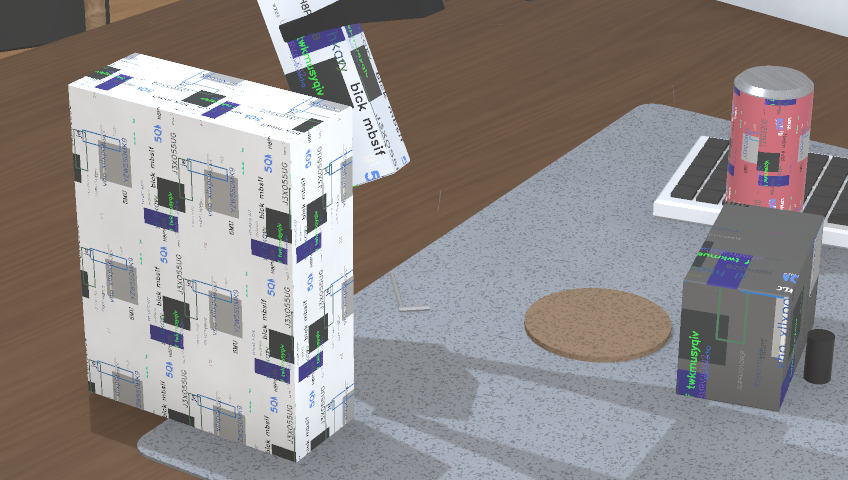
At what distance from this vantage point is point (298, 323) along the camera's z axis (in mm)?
1228

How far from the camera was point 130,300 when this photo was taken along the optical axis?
4.224 feet

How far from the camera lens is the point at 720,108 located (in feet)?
5.78

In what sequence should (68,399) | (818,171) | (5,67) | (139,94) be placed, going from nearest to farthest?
(139,94) → (68,399) → (818,171) → (5,67)

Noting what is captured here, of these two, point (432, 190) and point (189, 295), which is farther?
point (432, 190)

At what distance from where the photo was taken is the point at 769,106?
1435 mm

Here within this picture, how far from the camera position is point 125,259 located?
1277 mm

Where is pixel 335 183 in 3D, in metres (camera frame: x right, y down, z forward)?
(-0.050, -0.032, 1.227)

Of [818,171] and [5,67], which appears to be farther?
[5,67]

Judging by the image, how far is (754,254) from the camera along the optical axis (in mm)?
1338

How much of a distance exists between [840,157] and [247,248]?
1.908 ft

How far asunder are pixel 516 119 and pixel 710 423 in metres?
0.49

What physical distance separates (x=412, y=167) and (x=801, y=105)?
33.6cm

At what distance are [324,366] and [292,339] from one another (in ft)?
0.14

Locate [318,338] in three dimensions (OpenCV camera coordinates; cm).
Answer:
(-6.1, 5.7, 125.2)

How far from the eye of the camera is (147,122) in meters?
1.23

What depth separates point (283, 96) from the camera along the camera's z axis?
1234 mm

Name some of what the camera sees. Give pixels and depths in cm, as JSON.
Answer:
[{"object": "cap", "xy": [819, 356], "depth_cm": 134.4}, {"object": "hex key", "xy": [399, 299], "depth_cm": 144.5}]
